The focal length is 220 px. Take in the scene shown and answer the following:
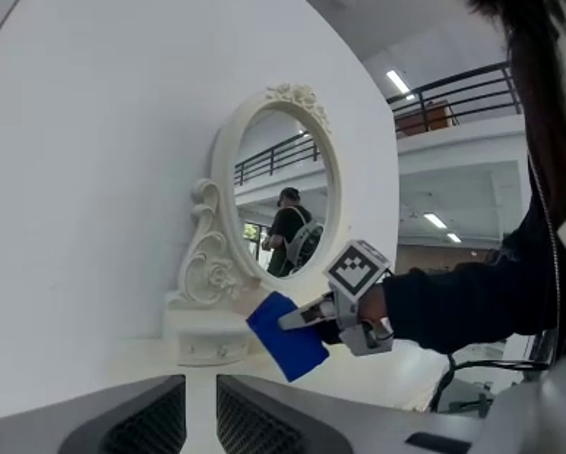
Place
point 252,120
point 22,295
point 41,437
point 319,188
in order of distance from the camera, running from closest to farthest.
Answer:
point 41,437
point 22,295
point 252,120
point 319,188

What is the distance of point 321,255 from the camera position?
0.832 meters

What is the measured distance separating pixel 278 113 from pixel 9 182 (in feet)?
2.633

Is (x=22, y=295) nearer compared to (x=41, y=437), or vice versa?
(x=41, y=437)

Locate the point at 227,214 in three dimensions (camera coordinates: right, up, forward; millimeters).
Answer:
(-137, 34, 549)

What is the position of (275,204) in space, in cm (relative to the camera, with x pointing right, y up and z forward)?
(-2.2, 7.2, 72.1)

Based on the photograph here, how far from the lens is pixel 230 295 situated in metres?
0.557

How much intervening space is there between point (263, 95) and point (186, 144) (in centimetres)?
28.9

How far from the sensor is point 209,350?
0.387m

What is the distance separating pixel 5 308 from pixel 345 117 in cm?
137.4

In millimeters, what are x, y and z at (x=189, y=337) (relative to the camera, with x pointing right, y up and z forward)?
(-173, -216, 365)

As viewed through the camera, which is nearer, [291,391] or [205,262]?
[291,391]

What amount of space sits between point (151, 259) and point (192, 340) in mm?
234

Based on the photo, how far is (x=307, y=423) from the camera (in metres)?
0.059

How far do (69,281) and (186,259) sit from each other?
292 mm

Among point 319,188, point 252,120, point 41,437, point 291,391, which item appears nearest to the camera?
point 41,437

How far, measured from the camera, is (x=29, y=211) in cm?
28.3

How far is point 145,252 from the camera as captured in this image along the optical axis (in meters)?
0.461

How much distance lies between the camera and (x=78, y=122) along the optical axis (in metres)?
0.364

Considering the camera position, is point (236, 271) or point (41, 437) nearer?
point (41, 437)

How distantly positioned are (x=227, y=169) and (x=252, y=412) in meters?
0.551

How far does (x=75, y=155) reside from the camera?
36.0cm

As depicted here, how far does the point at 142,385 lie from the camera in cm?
6.8
